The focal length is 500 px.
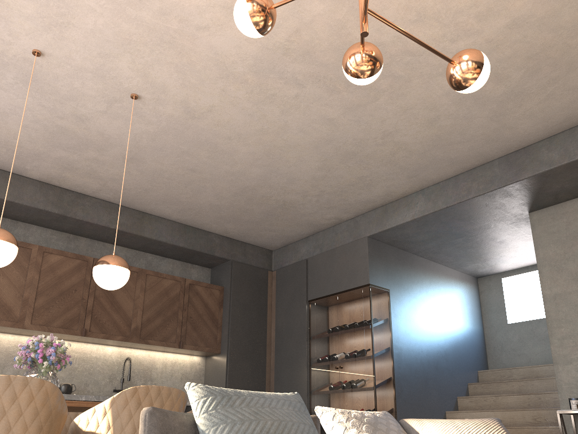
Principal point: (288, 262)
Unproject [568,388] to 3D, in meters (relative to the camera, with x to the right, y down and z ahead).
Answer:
(2.49, 1.12, 4.44)

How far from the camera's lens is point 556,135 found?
4258 mm

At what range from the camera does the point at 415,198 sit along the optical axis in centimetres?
529

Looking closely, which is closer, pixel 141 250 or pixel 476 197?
pixel 476 197

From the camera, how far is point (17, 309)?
4.83m

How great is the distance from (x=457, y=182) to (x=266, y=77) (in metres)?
2.31

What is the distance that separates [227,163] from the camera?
476 cm

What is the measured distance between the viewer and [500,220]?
206 inches

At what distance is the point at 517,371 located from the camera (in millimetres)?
6170

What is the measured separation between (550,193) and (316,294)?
2.76 meters

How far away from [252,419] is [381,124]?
311 centimetres

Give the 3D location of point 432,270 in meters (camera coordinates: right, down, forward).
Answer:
(1.85, 0.11, 6.43)

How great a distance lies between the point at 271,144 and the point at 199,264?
2.67 metres

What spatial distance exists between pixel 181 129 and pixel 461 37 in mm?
2289

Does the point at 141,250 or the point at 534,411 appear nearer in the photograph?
the point at 534,411

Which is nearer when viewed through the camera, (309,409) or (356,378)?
(356,378)

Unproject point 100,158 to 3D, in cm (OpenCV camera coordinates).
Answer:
(-178, -98, 470)

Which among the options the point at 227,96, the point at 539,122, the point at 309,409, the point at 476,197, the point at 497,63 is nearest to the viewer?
the point at 497,63

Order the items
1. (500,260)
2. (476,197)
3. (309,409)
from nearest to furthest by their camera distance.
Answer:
(476,197), (309,409), (500,260)

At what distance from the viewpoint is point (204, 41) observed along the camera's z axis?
3291mm

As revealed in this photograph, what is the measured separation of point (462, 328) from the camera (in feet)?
21.5

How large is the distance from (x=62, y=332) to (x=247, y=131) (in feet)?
9.09

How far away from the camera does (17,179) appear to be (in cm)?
498
